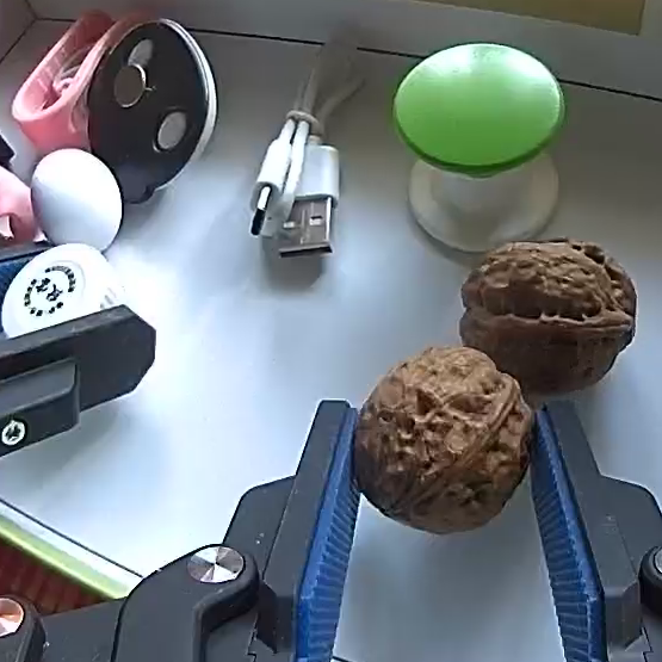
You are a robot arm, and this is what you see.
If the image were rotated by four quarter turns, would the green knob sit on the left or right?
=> right
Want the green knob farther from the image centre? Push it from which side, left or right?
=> left
